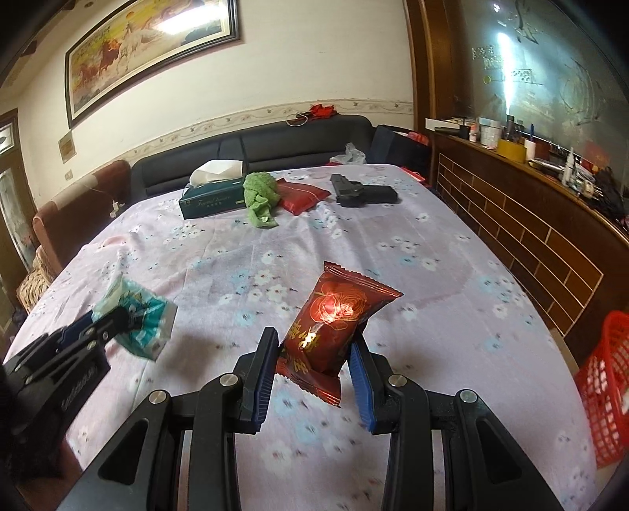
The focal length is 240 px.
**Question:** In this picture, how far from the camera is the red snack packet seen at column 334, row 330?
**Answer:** 0.102 m

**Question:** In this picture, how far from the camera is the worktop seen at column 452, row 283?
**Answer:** 0.243 m

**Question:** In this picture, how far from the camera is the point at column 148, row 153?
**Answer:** 1.468 m

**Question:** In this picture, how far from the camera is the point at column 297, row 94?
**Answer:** 1.319 m

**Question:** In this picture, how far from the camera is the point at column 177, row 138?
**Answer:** 1.437 m

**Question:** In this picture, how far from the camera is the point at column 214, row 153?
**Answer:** 1.330 m

